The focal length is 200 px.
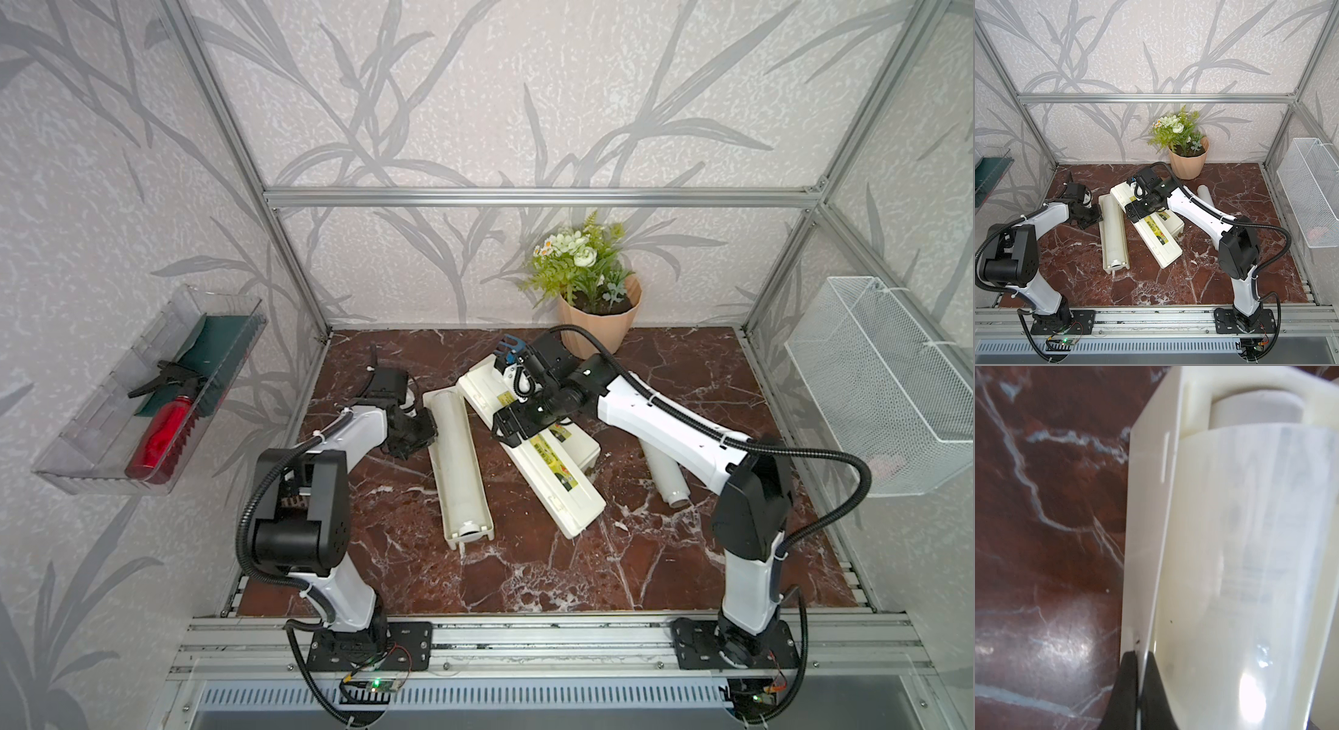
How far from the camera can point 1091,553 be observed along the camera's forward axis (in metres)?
0.116

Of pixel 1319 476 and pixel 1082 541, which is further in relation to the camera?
pixel 1082 541

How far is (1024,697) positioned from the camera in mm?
112

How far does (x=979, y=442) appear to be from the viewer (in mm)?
85

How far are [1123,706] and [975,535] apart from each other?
0.314 ft

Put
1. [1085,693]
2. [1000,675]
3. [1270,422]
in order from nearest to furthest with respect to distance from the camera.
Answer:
[1270,422]
[1000,675]
[1085,693]

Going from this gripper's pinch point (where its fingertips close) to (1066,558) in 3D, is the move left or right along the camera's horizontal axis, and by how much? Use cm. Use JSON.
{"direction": "left", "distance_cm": 4.3}

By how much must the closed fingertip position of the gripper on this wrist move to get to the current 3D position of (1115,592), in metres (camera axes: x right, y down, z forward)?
(-0.018, -0.024, 0.032)

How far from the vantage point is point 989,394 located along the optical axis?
84mm

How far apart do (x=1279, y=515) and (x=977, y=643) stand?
0.495 feet

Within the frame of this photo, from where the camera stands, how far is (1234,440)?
7.7 cm

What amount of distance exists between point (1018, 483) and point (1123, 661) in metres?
0.092

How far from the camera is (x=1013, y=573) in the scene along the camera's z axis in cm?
9.9

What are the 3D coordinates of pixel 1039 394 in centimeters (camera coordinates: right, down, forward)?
(-5.6, -6.9, 9.2)

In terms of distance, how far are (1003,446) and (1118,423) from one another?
0.058 meters

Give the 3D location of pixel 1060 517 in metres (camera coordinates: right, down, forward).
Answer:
(-0.052, -0.015, 0.105)

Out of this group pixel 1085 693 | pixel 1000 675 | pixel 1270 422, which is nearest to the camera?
pixel 1270 422

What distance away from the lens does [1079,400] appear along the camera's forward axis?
0.329 ft

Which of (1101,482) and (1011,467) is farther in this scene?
(1101,482)

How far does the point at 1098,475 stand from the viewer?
111 mm

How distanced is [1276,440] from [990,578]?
13.7cm

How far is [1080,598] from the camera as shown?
0.118 m

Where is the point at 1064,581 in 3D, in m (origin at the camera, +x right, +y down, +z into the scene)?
(-0.053, 0.018, 0.112)

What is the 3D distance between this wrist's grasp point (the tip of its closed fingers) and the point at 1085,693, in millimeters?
65

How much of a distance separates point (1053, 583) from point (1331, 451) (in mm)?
136

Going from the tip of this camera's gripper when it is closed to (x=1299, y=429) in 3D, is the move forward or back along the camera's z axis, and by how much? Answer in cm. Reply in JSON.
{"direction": "back", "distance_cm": 1.8}

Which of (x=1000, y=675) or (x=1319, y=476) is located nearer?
(x=1319, y=476)
